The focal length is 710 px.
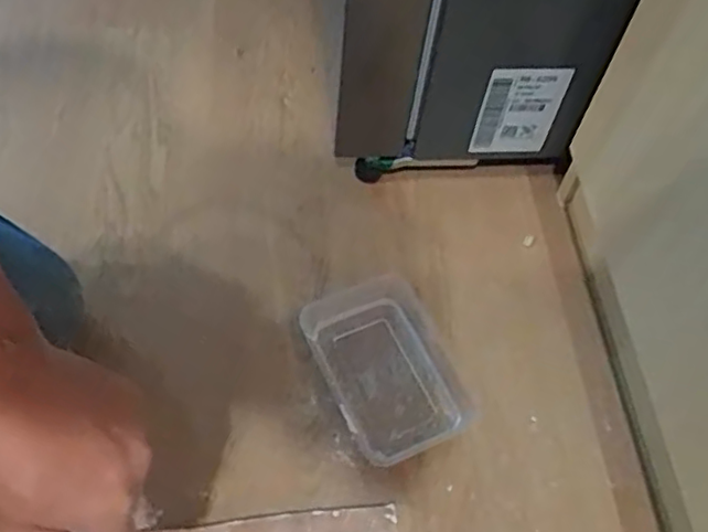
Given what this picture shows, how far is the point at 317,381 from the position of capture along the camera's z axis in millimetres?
636

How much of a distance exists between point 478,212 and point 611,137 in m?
0.154

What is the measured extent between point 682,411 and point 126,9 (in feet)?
2.521

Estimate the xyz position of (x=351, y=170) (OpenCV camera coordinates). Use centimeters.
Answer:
(-0.3, -10.4, 76.7)

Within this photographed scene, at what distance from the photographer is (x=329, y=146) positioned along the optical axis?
775 mm

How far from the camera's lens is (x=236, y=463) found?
1.973ft

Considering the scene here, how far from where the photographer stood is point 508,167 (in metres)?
0.804

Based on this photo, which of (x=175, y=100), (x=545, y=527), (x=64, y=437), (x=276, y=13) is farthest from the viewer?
(x=276, y=13)

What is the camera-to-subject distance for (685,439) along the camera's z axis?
1.648 ft

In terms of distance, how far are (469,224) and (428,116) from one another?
0.394ft

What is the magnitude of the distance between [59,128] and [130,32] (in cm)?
16.6

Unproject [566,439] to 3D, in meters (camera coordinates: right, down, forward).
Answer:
(0.191, 0.156, 0.635)

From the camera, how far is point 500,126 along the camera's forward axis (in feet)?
2.392

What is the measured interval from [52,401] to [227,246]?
0.375 meters

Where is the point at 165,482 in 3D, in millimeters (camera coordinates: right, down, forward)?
(-152, 175, 571)

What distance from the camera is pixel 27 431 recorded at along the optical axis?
12.75 inches

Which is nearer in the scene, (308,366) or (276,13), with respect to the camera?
(308,366)

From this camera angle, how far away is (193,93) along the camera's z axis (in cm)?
80.9

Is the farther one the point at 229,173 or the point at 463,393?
the point at 229,173

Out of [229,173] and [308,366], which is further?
[229,173]

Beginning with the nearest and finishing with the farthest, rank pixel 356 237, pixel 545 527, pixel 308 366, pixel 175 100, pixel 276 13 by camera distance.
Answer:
1. pixel 545 527
2. pixel 308 366
3. pixel 356 237
4. pixel 175 100
5. pixel 276 13

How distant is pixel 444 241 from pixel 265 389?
9.39 inches

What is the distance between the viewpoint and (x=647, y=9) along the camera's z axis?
0.635 m
